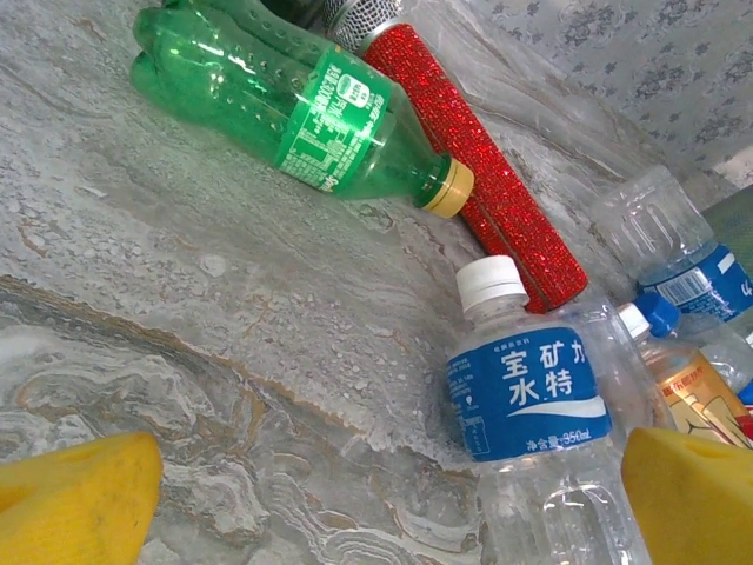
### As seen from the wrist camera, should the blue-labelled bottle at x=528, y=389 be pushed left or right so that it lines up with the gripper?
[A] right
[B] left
[B]

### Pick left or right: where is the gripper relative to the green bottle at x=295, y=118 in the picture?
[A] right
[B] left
[A]

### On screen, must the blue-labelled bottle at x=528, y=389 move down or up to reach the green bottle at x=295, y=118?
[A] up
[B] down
[A]

